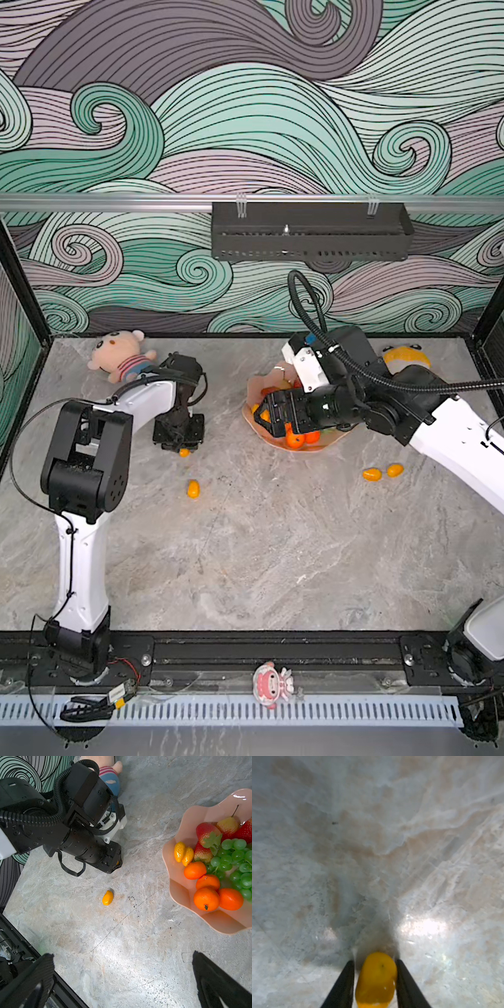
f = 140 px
sideways alignment to the salmon-pink bowl at <237, 928>: 19.7 cm to the right
forward distance from the gripper tips along the gripper's axis to the salmon-pink bowl at <237, 928>: 11.6 cm
